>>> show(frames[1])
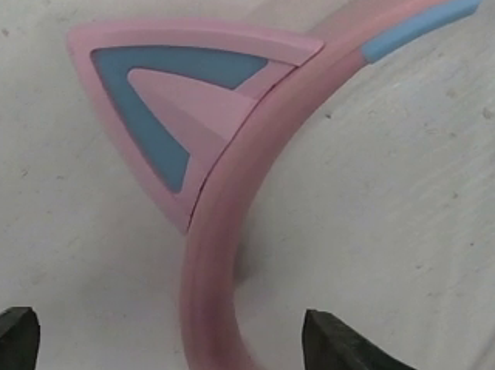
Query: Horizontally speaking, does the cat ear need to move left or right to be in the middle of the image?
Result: right
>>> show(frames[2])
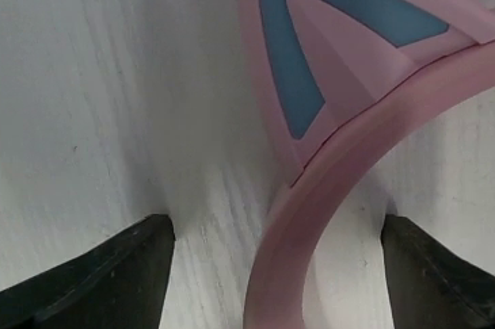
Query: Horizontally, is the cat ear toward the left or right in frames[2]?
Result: right
